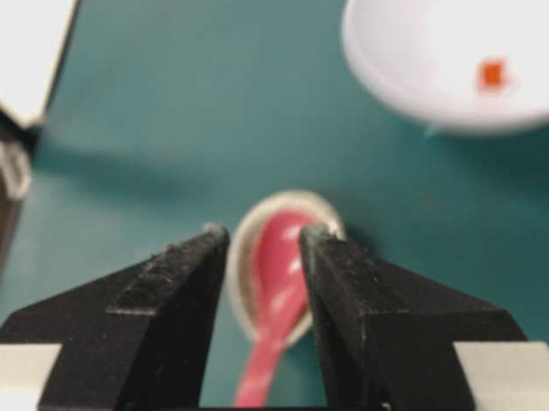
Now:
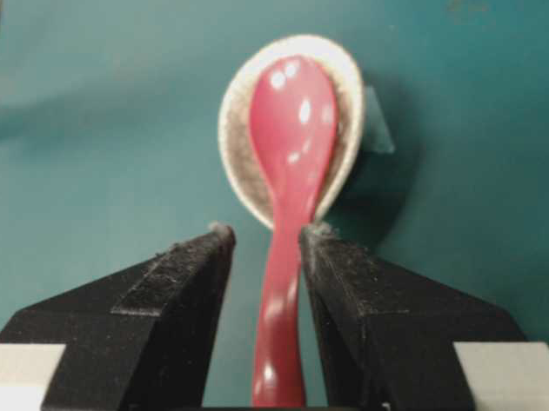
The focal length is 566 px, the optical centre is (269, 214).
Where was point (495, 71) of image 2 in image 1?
[442, 261]
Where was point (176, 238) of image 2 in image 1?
hidden
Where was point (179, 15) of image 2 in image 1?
[221, 115]
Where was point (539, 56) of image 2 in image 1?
[475, 261]
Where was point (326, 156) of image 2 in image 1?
[306, 295]
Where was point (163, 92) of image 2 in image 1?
[194, 181]
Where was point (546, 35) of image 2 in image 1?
[485, 246]
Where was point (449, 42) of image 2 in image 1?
[417, 224]
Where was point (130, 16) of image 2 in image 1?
[181, 99]
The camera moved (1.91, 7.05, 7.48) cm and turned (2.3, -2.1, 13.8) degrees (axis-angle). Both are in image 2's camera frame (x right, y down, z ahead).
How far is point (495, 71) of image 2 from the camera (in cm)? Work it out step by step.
In image 1: (442, 261)
Lens distortion: small
With the camera's turn undone = (442, 261) rotated by (-2.3, 2.1, -13.8) degrees = (474, 239)
Shift in y = 239 - 71 = 168 px
Pixels from centre = 239 - 214 = 25 px
Depth = (focal length × move down - pixels from centre × move ahead) / shift = (566 × 7.05 - 25 × 7.48) / 168 = (3990.3 - 187) / 168 = 3803.3 / 168 = 22.6 cm
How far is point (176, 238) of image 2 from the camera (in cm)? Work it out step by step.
In image 1: hidden, so can't triangulate
Depth by eye ≈ 26.3 cm
